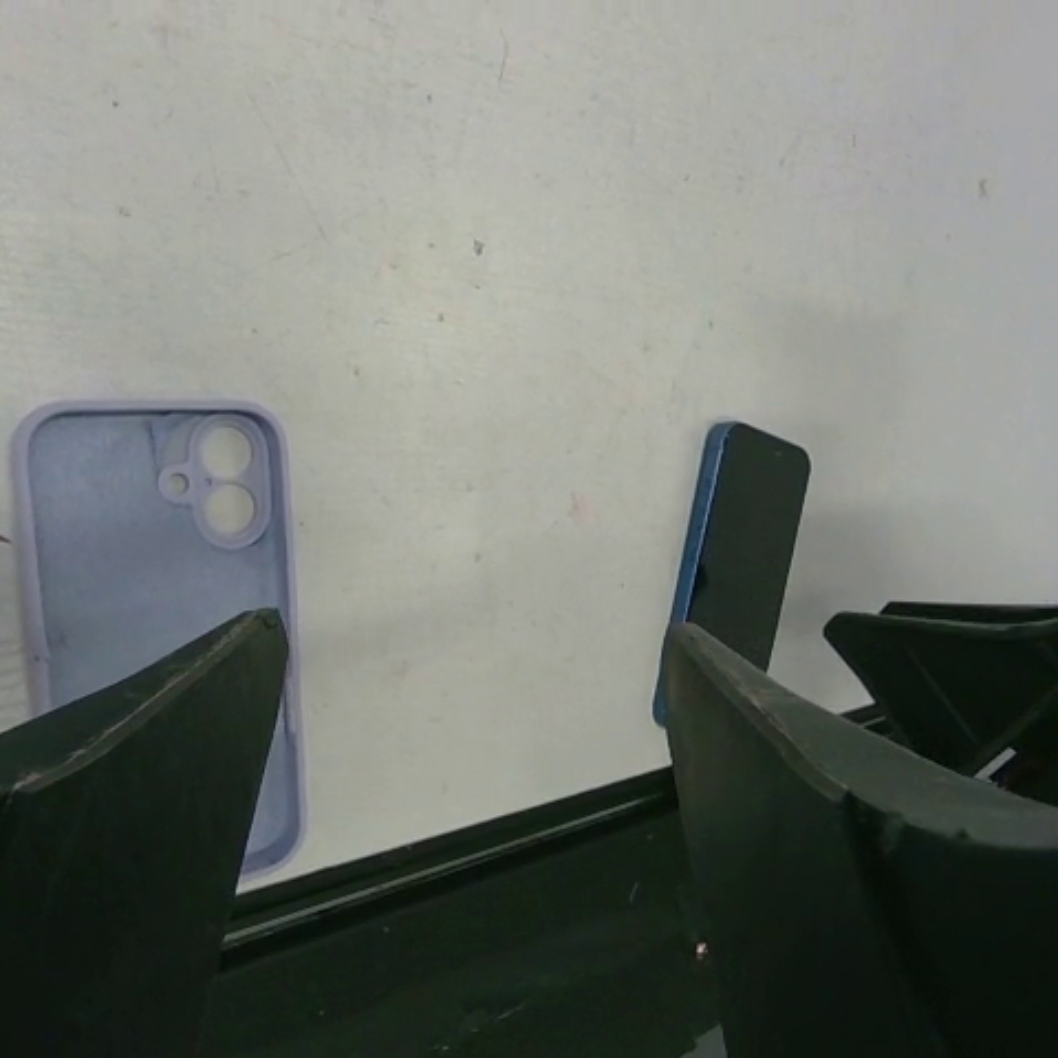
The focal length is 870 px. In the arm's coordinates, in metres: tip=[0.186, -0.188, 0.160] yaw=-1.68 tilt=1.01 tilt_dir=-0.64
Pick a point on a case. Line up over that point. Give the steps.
Case: at (150, 585)
Where the gripper would land: (187, 566)
Offset right in the image ≈ -0.010 m
Offset up in the image ≈ -0.005 m
Image right, in the arm's axes = (cos(yaw), sin(yaw)) = (cos(-1.68), sin(-1.68)) = (-0.109, -0.994)
Image up, in the arm's axes = (-sin(yaw), cos(yaw)) = (0.994, -0.109)
Move = offset right · image right + offset up · image up = -0.010 · (-0.109, -0.994) + (-0.005) · (0.994, -0.109) = (-0.004, 0.010) m
New position = tip + move = (0.186, -0.188) + (-0.004, 0.010) = (0.182, -0.178) m
Length of the move = √((-0.004)² + 0.010²) = 0.011 m
Lined up before moving (within 0.02 m)? 0.011 < 0.02, so yes
